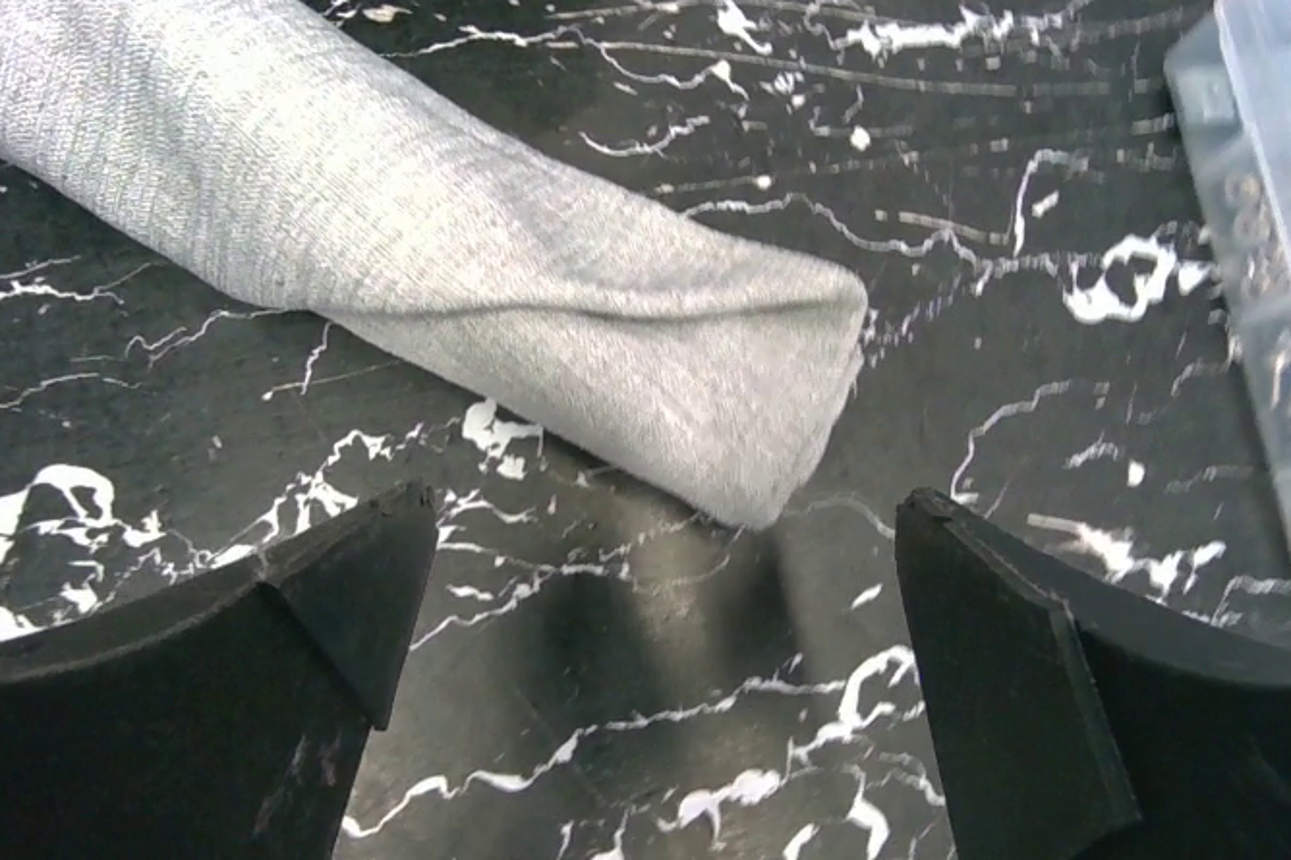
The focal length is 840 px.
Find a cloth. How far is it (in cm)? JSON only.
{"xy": [99, 53], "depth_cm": 17.8}
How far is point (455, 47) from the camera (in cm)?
25.6
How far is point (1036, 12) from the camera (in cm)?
28.7
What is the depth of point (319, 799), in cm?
10.5
